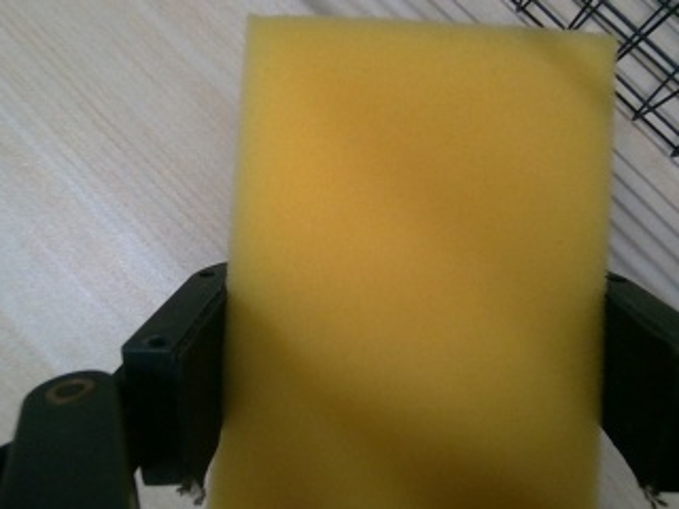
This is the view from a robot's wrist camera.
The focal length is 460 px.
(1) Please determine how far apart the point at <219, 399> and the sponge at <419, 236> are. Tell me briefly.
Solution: Just about 4.5 centimeters.
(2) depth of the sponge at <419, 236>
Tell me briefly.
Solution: About 8.1 centimeters from the camera.
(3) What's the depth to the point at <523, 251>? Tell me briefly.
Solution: I'd estimate 8.0 centimeters.
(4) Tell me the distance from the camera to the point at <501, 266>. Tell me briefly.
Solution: 8.0 centimeters or so.
